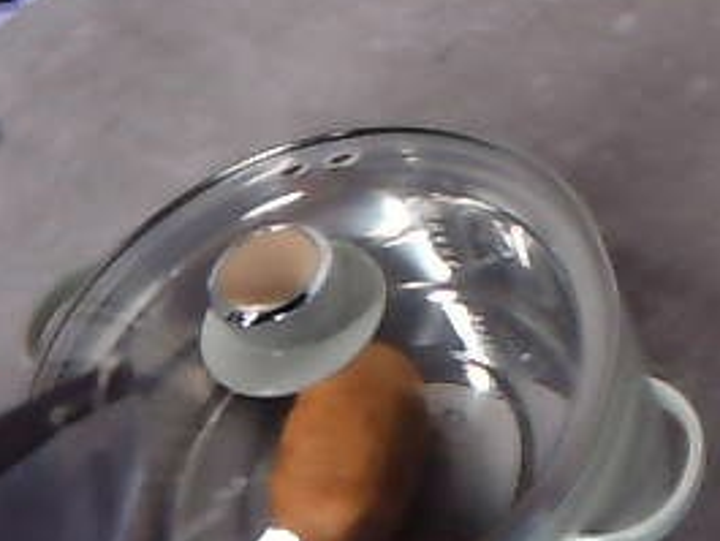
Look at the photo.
Can you estimate how far the point at <47, 422> is from the point at <354, 324>, in millimeters? Number only.
=> 341
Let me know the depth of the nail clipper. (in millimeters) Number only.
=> nail clipper not visible
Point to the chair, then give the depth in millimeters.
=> no chair in this image
distance from the point at <104, 409> to the point at <509, 311>, in millimeters? Number only.
=> 430
Where in the image can you see a potato?
=> <351, 455>
